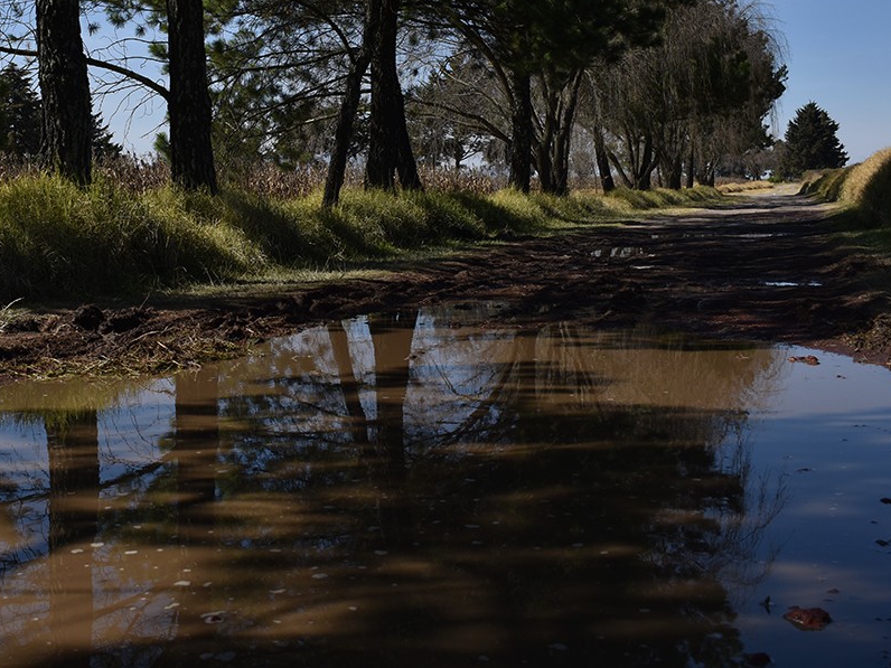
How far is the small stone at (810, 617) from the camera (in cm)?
289.0
